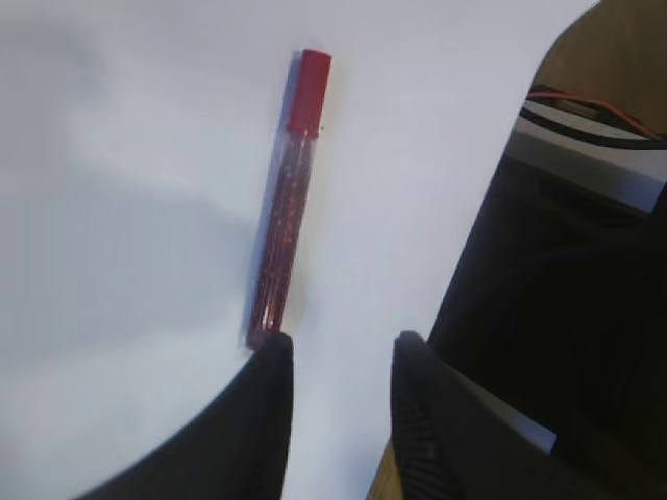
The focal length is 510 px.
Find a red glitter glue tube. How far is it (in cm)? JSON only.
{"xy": [287, 199], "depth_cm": 20.5}
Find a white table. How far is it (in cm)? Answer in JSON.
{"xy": [126, 156], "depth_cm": 20.2}
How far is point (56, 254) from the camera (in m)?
0.207
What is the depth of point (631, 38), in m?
1.046
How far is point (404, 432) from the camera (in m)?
0.104
